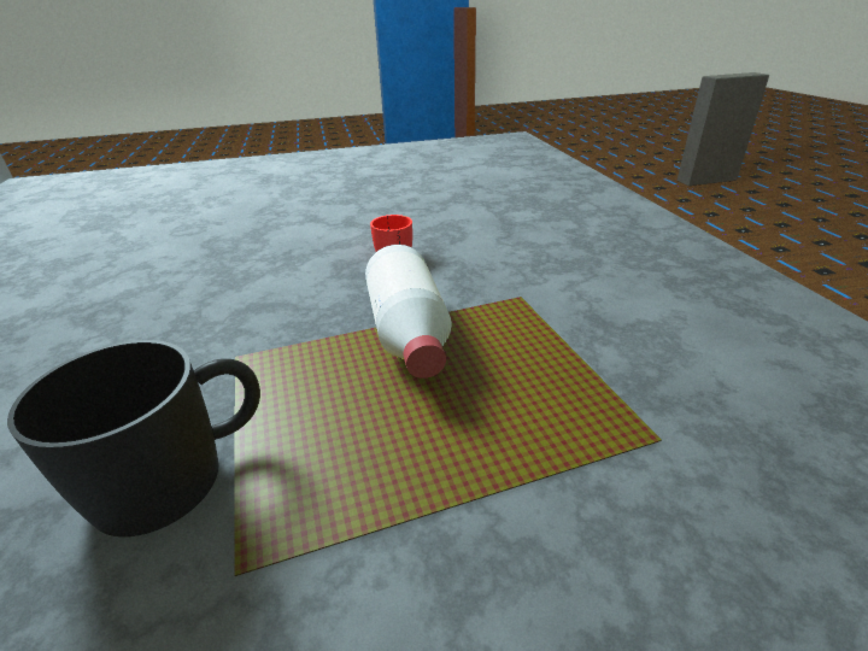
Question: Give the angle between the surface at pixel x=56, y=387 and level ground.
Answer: 90°

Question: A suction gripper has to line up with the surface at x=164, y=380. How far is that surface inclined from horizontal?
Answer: 88°

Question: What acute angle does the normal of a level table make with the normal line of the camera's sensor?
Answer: 56°

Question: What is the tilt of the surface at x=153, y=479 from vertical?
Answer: 4°

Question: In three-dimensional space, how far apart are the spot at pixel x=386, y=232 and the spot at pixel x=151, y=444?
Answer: 34.4 cm

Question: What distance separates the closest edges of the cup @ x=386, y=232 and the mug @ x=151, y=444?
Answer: 26.6 cm

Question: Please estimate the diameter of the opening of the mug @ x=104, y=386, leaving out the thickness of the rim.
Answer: 8.2 cm

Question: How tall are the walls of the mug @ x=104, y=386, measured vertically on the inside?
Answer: 7.8 cm

